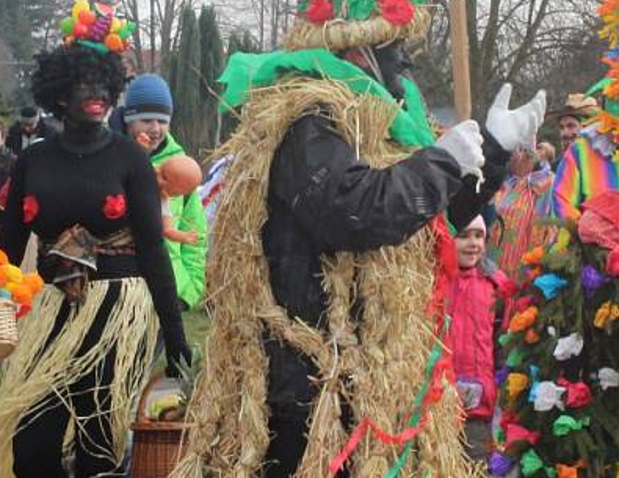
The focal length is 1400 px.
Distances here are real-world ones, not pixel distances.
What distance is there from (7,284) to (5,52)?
66917mm

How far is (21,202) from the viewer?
5.33m

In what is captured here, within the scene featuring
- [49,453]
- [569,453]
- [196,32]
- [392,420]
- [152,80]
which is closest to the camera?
[392,420]

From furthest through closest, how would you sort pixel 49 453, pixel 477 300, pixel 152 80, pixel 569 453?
1. pixel 152 80
2. pixel 477 300
3. pixel 49 453
4. pixel 569 453

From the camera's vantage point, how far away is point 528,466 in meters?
4.32

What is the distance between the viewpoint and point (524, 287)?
4.53 m

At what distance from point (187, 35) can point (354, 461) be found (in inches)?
1055

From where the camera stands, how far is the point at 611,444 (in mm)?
4277

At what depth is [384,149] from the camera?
3348mm

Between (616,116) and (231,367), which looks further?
(616,116)

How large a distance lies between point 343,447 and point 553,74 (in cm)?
2625

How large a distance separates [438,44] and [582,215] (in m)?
17.4

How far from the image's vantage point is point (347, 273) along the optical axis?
3.27 metres

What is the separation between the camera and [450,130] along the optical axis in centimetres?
330

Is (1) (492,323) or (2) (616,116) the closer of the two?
(2) (616,116)

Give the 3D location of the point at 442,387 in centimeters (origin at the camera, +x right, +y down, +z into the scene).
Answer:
(33, 36, 339)

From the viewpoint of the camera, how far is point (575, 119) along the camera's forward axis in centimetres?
1201

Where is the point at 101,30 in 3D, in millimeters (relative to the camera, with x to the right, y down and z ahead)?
(-795, -796, 5402)

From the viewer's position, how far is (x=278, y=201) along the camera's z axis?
131 inches

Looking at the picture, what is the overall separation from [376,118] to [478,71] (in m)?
24.2

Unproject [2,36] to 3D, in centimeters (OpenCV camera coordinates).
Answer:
(-1613, -1062, 7457)

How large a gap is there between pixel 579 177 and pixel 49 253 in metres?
3.67

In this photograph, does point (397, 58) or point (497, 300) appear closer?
point (397, 58)
